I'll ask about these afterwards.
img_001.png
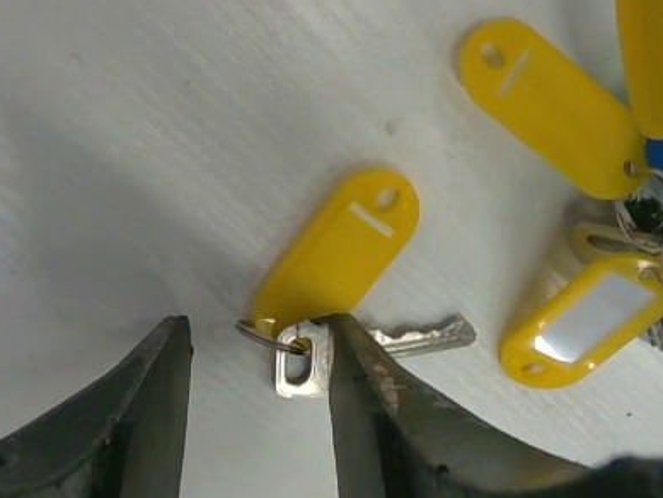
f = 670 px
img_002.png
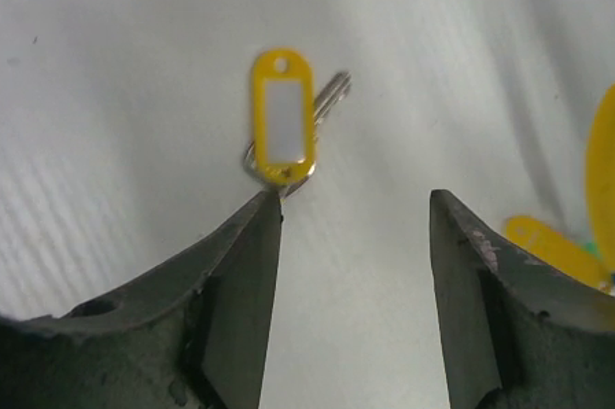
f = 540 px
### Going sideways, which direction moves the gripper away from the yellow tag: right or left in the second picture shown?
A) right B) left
B)

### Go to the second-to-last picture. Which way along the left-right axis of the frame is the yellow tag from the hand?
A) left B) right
B)

